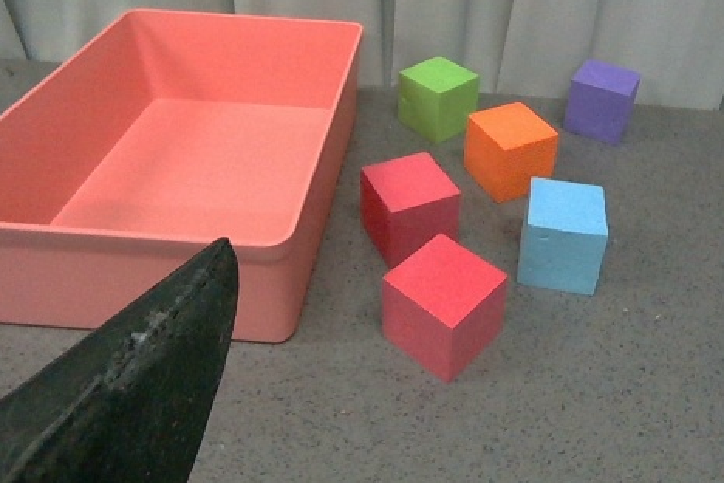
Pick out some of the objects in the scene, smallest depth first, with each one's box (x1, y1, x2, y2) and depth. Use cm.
pink cube: [382, 235, 507, 382]; 38.2 cm
light blue cube: [517, 178, 608, 296]; 44.0 cm
red cube: [360, 152, 461, 268]; 46.1 cm
orange cube: [464, 102, 558, 203]; 52.8 cm
green cube: [398, 57, 480, 142]; 61.1 cm
purple cube: [563, 60, 640, 144]; 63.7 cm

